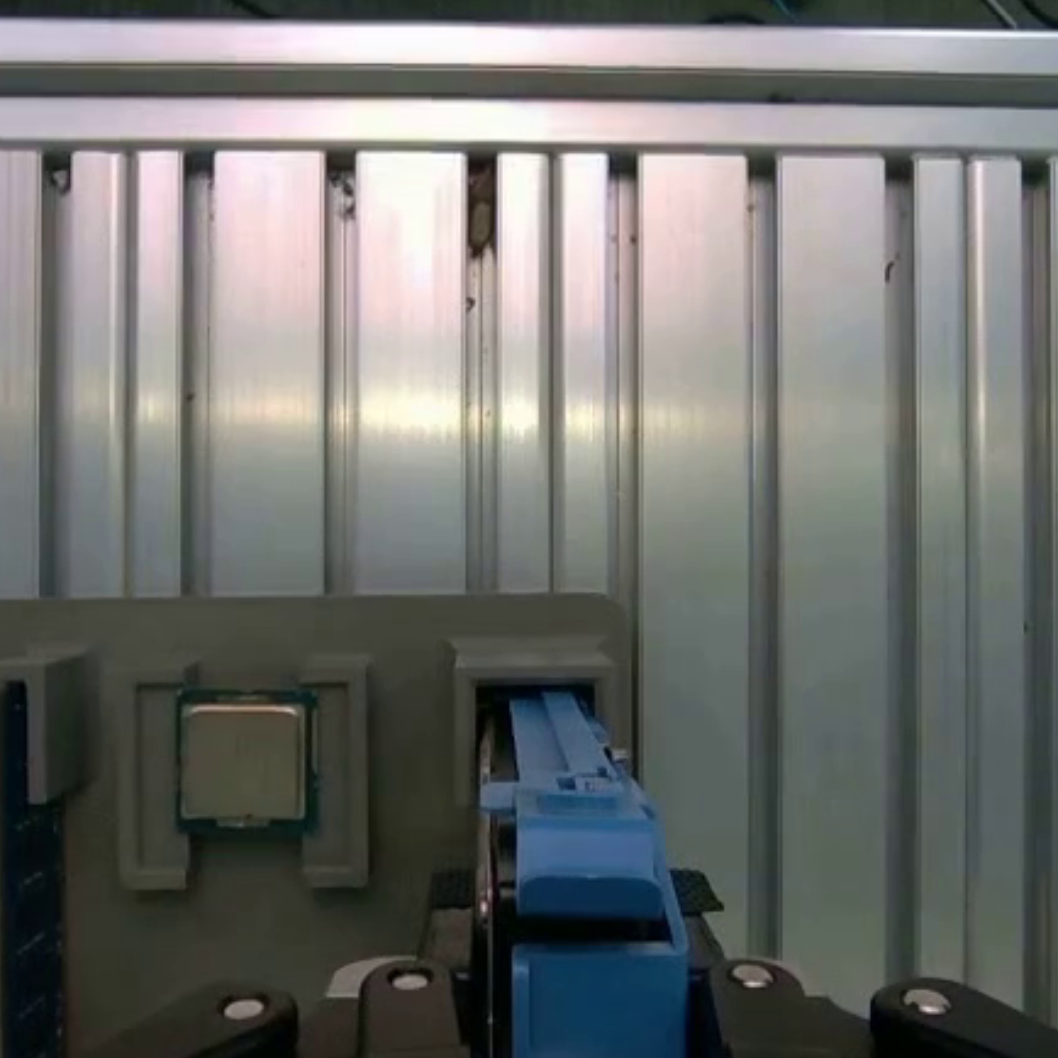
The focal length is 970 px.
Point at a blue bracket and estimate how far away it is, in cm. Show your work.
Position in the image: (598, 1008)
Opposite edges: (518, 908), (673, 891)
Apparent size = sqrt((673 - 518)^2 + (908 - 891)^2) = 156 px
Actual size ≈ 1.9 cm
Distance from the camera = focal length * actual size / apparent size = 970 * 1.9 / 156 = 11.8 cm
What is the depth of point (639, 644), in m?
0.28
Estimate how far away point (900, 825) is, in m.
0.28
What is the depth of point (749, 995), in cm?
10.8
